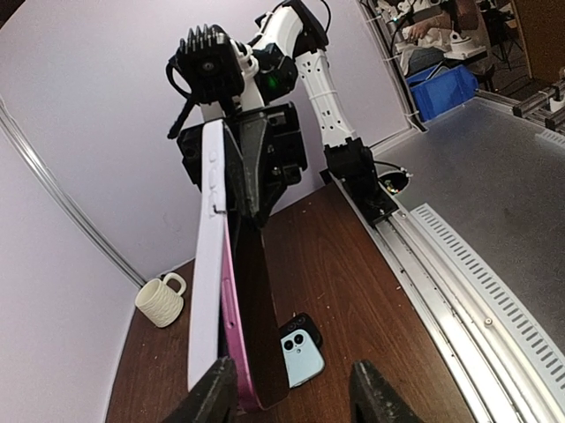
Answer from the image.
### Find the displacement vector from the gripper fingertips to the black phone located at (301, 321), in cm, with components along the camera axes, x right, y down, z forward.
(1.7, 11.1, 37.2)

